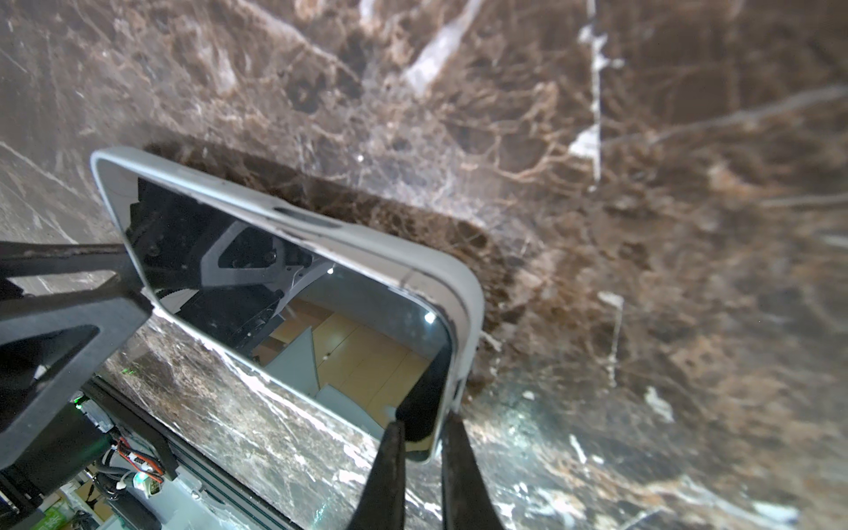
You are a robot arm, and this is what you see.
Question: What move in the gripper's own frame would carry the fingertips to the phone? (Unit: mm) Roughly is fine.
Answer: Left 53 mm, up 40 mm, forward 26 mm.

